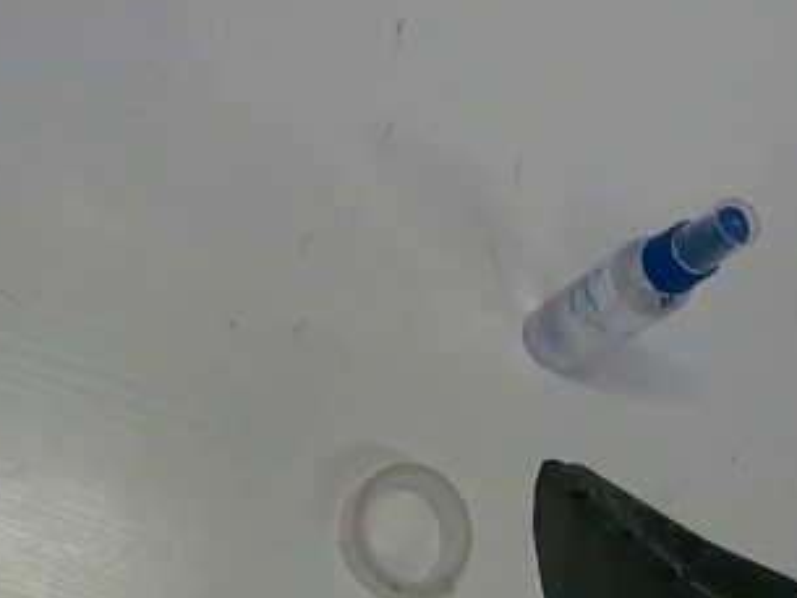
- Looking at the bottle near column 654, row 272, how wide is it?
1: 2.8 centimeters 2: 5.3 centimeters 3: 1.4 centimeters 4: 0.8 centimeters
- 1
